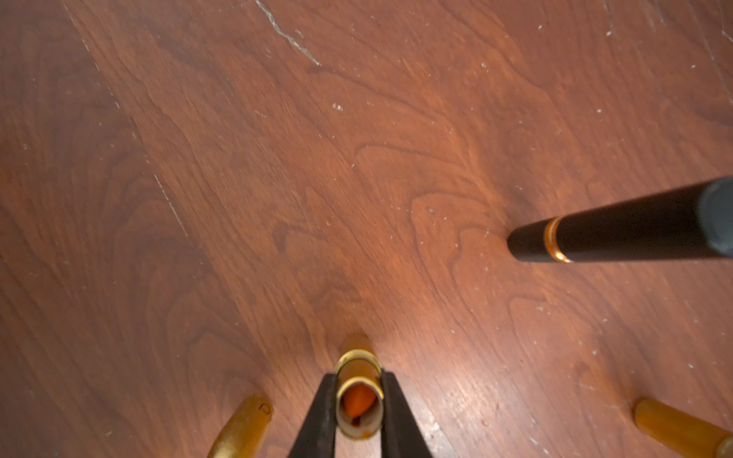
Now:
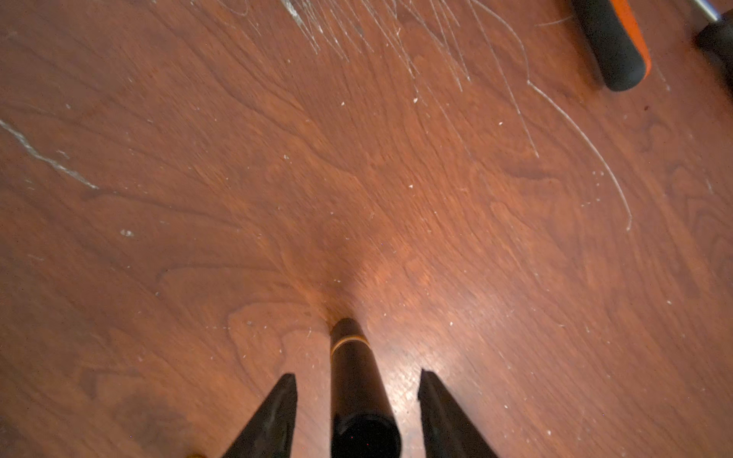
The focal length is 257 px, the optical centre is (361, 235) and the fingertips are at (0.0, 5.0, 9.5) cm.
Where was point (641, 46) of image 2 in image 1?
out of view
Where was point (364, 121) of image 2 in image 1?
[558, 44]
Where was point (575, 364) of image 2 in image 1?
out of view
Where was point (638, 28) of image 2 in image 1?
out of view
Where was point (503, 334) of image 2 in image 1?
[690, 282]
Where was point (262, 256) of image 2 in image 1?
[450, 150]
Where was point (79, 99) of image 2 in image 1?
out of view
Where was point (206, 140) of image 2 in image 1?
[416, 39]
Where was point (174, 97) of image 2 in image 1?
[395, 2]
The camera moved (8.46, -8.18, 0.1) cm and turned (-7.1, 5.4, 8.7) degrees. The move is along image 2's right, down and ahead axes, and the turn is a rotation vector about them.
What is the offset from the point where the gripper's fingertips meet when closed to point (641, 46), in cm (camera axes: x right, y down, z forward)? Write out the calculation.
In image 1: out of view, so can't triangulate
Depth ≈ 14.6 cm
Right of the camera ≈ 15.9 cm
Down from the camera ≈ -10.1 cm
From the fingertips = (right, down, depth) - fingertips = (15.9, -10.1, 14.6) - (0.0, 5.0, 9.5) = (15.9, -15.1, 5.1) cm
Between the fingers? no
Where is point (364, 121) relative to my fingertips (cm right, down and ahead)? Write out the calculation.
In image 1: (558, 44)
Lens distortion: small
Without the rotation = (558, 44) rotated by (7.1, -5.4, -8.7) degrees = (507, -24)
Shift in y = -24 - 121 = -145 px
Pixels from centre = -24 - 235 = -259 px
Depth = (focal length × move down - pixels from centre × move ahead) / shift = (257 × (-8.18) - (-259) × 0.1) / (-145) = (-2102.26 - (-25.9)) / (-145) = -2076.36 / (-145) = 14.3 cm
Right of the camera ≈ 0.2 cm
Down from the camera ≈ -6.0 cm
From the fingertips = (right, down, depth) - fingertips = (0.2, -6.0, 14.3) - (0.0, 5.0, 9.5) = (0.2, -11.0, 4.8) cm
Between the fingers? no
